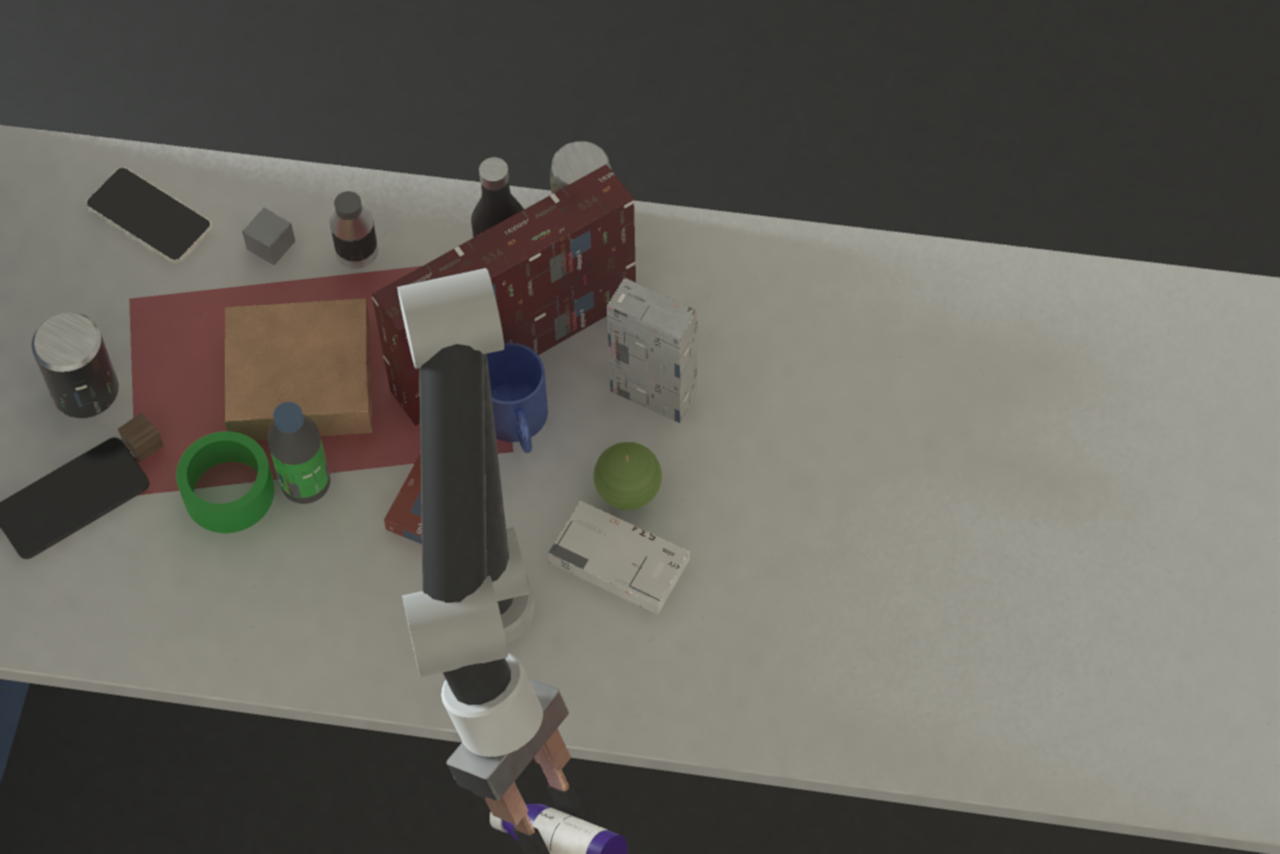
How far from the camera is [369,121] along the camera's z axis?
4111 mm

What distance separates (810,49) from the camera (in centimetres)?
416.9

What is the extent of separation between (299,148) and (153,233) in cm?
115.1

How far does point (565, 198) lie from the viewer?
2.739 meters

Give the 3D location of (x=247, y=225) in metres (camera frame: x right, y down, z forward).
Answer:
(-0.441, -0.227, 2.924)

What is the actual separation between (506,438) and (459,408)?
26.31 inches

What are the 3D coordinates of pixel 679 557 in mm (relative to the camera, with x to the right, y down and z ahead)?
(41, 137, 2731)

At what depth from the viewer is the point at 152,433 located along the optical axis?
2800 millimetres

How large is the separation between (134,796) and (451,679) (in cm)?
149.5

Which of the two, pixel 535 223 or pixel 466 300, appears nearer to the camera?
pixel 466 300

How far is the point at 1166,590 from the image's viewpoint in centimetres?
273.1

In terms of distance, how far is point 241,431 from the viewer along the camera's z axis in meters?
2.811

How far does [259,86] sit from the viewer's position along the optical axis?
163.25 inches

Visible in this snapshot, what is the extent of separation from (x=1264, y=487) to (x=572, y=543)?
2.443ft

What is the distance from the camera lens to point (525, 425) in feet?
9.036

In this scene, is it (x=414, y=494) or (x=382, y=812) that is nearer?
(x=414, y=494)

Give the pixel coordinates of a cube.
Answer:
(140, 437)

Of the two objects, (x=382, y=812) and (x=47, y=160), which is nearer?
(x=47, y=160)
